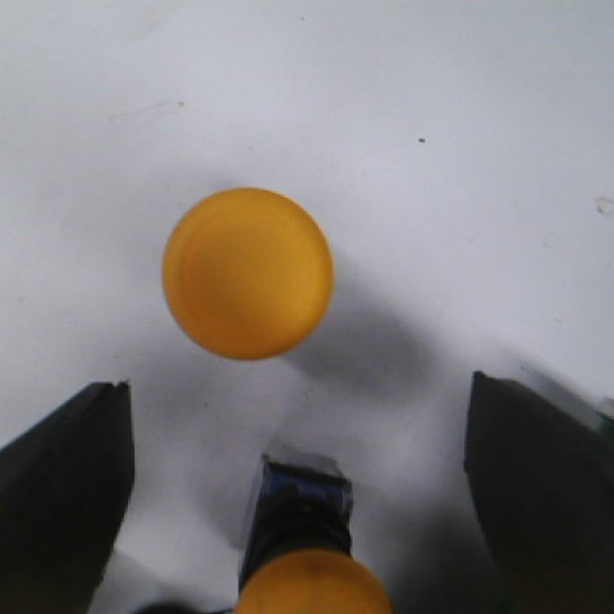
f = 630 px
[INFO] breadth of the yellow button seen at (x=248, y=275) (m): 0.04
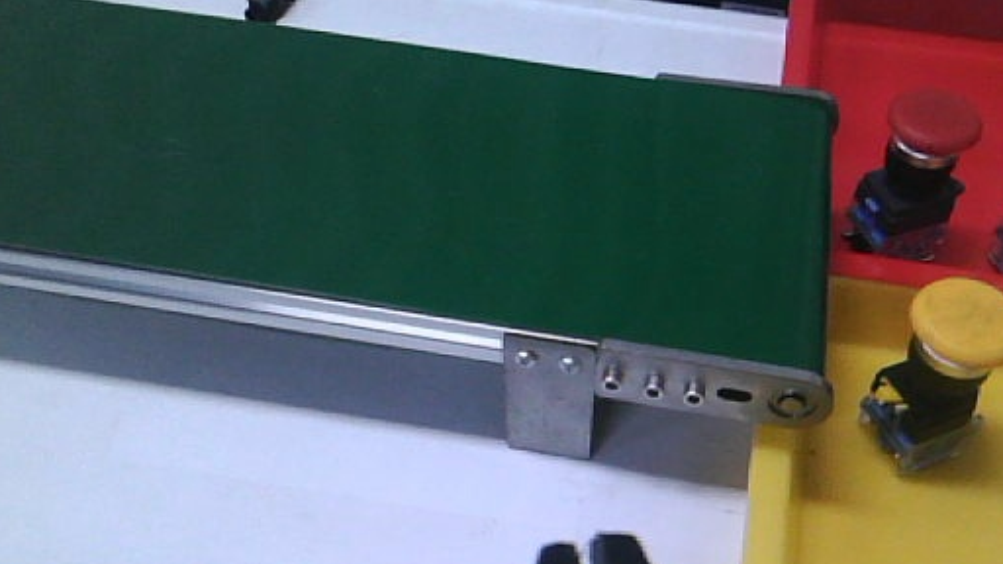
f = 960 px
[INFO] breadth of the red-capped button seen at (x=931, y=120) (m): 0.04
